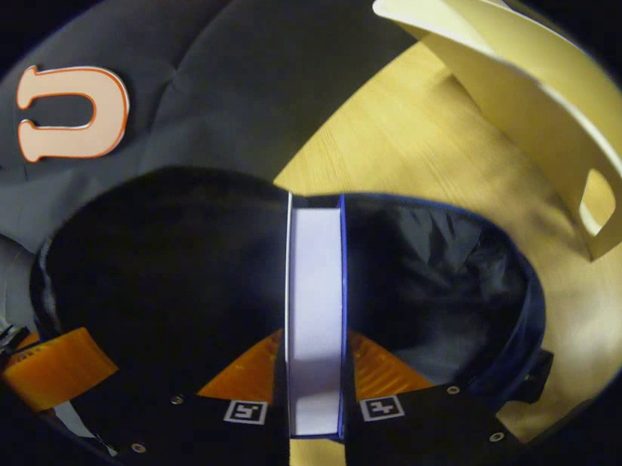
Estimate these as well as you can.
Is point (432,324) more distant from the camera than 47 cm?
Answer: Nope
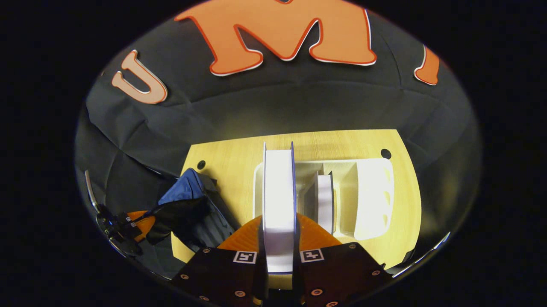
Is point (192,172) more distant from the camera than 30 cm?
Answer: Yep
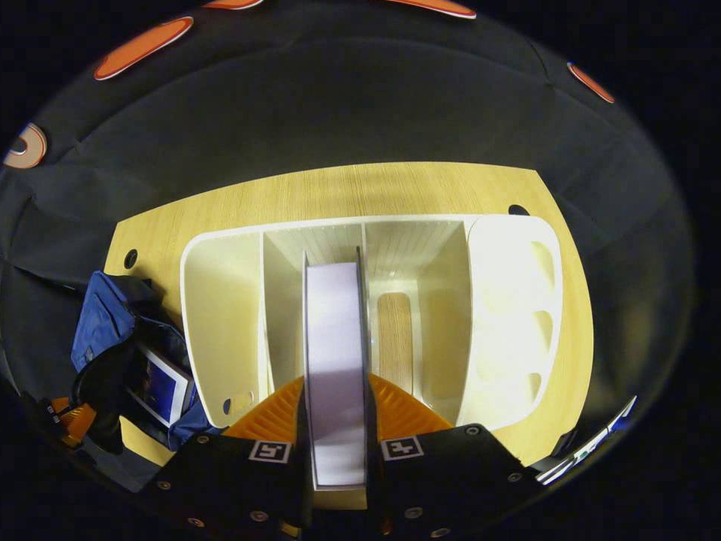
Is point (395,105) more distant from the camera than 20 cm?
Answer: Yep
